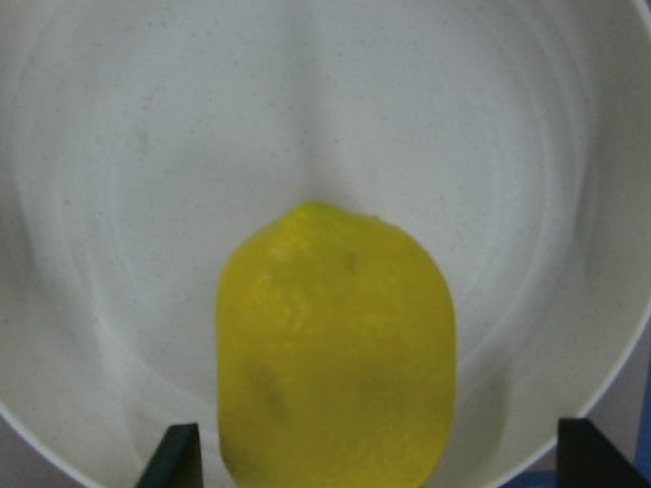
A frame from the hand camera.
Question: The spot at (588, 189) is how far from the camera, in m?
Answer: 0.17m

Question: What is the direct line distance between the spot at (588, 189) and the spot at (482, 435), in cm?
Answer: 8cm

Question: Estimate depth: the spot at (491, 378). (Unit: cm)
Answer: 19cm

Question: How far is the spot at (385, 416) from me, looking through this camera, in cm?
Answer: 13cm

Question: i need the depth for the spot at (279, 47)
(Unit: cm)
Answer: 16cm

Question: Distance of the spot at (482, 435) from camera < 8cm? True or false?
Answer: False

